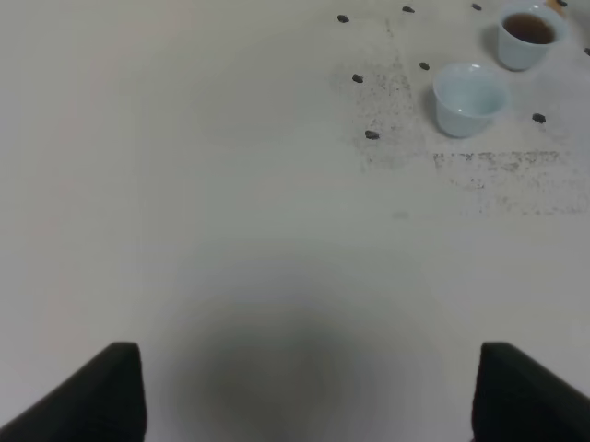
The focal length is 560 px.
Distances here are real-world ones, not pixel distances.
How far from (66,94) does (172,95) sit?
7.9cm

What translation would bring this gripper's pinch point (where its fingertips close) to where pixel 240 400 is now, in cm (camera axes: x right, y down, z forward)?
(-3.6, 6.7, 18.6)

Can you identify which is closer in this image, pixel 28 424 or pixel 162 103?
pixel 28 424

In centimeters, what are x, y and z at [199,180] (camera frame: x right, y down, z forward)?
(-7.1, -3.1, 39.3)

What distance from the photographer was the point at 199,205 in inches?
14.97

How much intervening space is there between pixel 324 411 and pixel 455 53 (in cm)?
32.7

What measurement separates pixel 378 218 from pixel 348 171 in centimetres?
4.5

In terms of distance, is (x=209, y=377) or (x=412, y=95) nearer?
(x=209, y=377)

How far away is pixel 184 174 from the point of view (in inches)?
15.53

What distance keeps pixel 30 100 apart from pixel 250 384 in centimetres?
27.4

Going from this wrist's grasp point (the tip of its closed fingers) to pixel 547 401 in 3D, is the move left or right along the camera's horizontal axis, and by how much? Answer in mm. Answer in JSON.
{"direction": "right", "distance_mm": 37}

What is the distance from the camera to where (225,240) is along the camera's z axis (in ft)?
1.202

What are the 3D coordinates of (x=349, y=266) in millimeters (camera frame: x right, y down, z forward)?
(32, 27, 362)

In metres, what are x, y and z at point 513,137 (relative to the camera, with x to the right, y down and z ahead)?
(0.165, -0.067, 0.434)

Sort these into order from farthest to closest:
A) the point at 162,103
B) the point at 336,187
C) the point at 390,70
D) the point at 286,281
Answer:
1. the point at 390,70
2. the point at 162,103
3. the point at 336,187
4. the point at 286,281

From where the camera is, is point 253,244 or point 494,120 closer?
point 253,244

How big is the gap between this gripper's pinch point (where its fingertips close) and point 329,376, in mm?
206

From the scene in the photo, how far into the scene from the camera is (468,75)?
0.419 meters

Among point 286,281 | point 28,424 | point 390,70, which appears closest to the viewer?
point 28,424

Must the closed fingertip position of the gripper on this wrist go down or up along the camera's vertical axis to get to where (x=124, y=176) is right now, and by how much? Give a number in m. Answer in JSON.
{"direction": "up", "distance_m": 0.064}

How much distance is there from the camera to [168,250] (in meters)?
0.359

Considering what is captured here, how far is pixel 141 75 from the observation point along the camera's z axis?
1.462 feet

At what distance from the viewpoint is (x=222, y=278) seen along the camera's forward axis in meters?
0.351

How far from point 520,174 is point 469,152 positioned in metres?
0.039

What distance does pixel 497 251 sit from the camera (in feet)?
1.234

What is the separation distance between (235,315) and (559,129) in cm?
29.3

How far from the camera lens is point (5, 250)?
35.2cm
